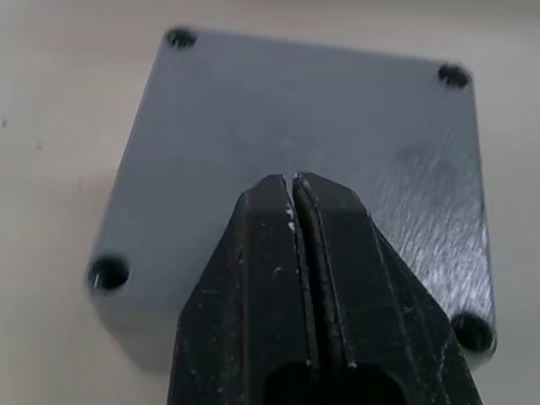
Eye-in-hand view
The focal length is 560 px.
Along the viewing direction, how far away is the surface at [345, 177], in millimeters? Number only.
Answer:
117
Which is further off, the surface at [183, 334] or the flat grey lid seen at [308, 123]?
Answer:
flat grey lid seen at [308, 123]
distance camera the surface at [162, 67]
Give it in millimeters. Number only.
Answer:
130
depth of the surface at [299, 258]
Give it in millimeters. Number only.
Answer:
72
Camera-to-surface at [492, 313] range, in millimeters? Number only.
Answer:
104
